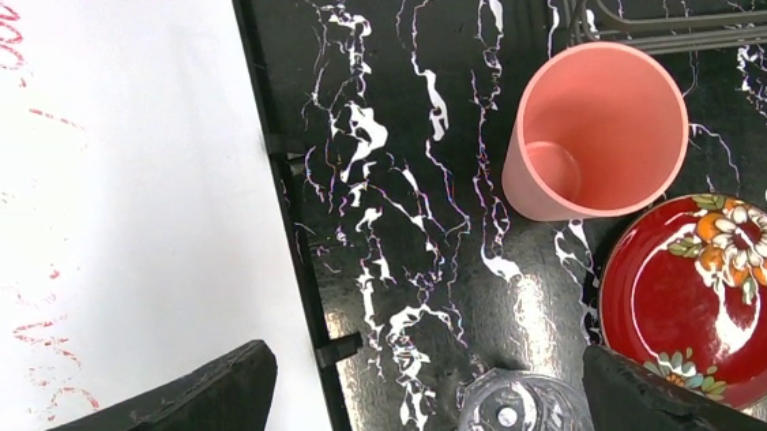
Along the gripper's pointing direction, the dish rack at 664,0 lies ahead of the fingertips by thirty-four centimetres.
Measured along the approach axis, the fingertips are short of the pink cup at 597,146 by twenty-one centimetres.
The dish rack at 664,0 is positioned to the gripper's right.
